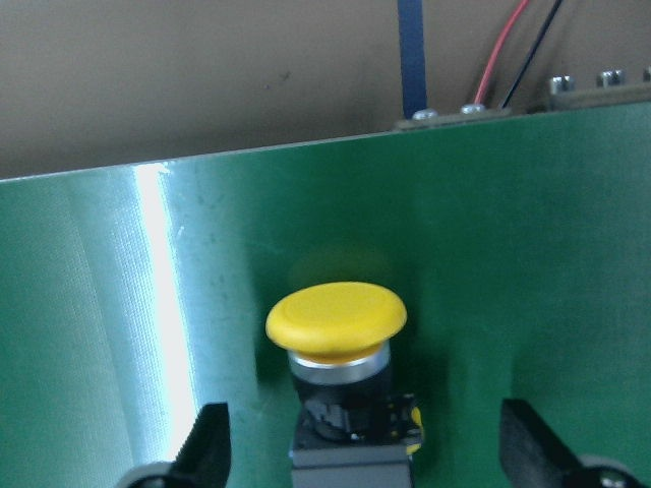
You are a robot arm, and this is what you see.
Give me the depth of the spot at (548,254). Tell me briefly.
14.8 centimeters from the camera.
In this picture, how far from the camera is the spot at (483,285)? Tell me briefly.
Roughly 15.2 centimeters.
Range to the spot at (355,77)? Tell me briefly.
Roughly 20.6 centimeters.
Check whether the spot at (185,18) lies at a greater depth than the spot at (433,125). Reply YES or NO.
YES
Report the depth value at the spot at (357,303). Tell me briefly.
14.0 centimeters or so.
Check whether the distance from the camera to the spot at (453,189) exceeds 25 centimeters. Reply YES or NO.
NO
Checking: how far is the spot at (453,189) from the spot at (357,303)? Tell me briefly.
Around 4.6 centimeters.
